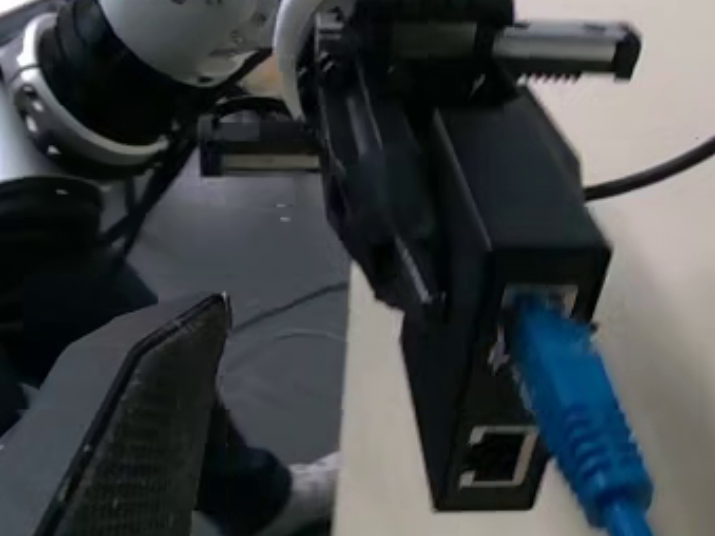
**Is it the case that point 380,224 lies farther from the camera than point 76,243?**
No.

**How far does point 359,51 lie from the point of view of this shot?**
I'd estimate 0.170 metres.

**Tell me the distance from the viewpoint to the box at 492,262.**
I'd estimate 0.116 metres.

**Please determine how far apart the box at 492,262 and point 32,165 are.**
~0.253 metres

